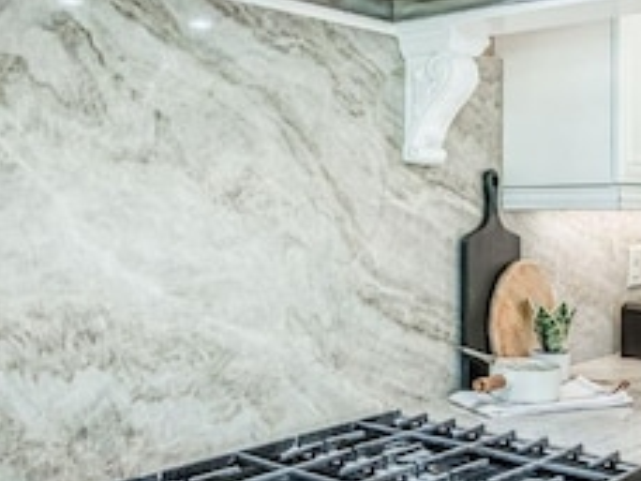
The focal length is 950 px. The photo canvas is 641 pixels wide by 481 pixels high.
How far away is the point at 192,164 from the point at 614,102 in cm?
102

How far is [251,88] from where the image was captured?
1634mm

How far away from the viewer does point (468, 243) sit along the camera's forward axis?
2126 millimetres

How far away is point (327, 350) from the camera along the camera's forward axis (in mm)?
1785

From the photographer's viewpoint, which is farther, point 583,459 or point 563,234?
point 563,234

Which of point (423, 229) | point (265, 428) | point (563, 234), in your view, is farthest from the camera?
point (563, 234)

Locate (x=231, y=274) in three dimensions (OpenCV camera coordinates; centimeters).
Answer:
(-15, 6, 160)

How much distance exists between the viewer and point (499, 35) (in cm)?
212

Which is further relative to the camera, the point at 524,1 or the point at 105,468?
the point at 524,1

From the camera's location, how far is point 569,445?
5.44 ft

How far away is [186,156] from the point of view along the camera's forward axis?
5.00 ft

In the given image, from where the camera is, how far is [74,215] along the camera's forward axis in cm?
137

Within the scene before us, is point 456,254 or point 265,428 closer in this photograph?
point 265,428

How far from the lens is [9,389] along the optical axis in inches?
51.2

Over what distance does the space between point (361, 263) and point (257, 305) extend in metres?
0.30

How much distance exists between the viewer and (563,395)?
1.98 meters

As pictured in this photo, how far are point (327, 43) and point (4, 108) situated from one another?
689mm

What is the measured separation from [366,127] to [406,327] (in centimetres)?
42

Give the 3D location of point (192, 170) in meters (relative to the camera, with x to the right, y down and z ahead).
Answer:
(-0.21, -0.11, 1.53)

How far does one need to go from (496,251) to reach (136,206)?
1009 mm

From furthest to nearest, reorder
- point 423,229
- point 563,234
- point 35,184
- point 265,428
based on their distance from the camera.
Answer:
point 563,234 > point 423,229 > point 265,428 > point 35,184

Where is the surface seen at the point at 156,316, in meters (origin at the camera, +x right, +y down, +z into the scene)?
(-0.26, 0.12, 1.48)

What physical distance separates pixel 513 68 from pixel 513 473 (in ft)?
3.68
